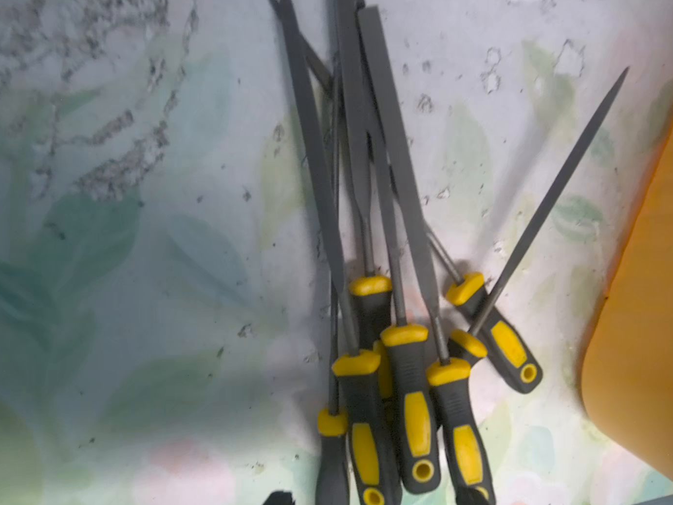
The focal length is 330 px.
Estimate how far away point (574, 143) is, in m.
0.149
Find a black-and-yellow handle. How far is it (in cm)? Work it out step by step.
Pixel: (356, 370)
Edges: (350, 438), (389, 432)
Size in the image = sqrt((389 - 350)^2 + (438 - 432)^2) = 39 px
Real size ≈ 1.4 cm
Distance = focal length * real size / size in the image = 330 * 1.4 / 39 = 11.8 cm
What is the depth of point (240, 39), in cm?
10.4
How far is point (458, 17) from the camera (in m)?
0.123
